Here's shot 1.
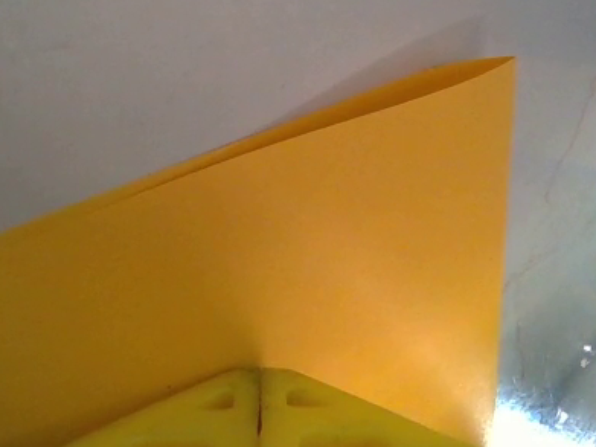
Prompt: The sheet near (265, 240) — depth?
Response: 8.8 cm

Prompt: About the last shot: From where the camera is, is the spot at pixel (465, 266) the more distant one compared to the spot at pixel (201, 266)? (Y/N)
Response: Y

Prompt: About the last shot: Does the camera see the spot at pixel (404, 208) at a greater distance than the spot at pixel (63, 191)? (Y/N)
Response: Y

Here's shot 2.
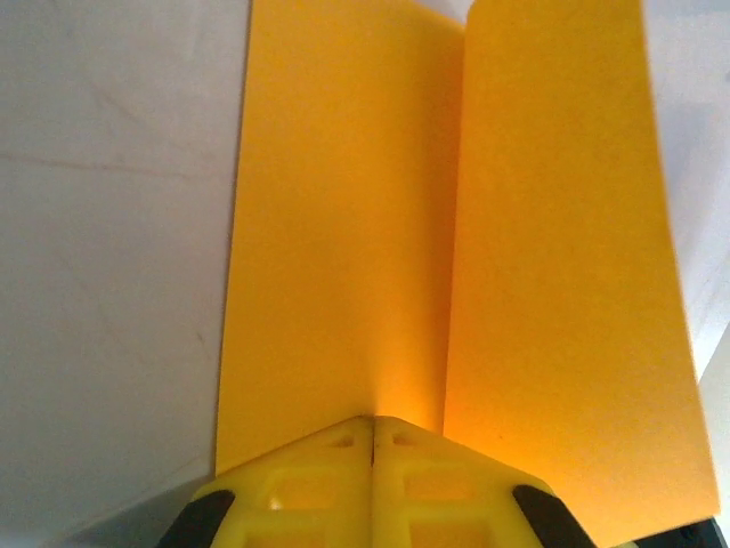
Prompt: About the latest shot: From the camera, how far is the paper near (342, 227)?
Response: 7.0 cm

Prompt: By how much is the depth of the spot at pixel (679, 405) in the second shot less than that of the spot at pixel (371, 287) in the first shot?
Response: 3.3 cm

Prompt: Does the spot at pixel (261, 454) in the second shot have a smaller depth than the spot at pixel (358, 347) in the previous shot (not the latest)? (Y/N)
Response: Y

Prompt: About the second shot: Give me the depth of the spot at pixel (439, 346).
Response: 9.9 cm

